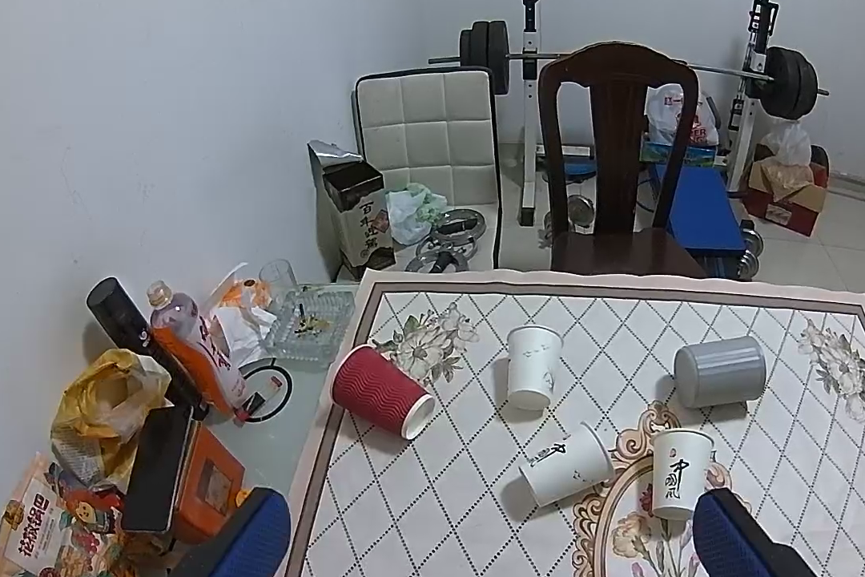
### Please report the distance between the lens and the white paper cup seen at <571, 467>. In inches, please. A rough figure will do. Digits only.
20

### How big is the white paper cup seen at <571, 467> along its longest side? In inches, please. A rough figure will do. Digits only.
3

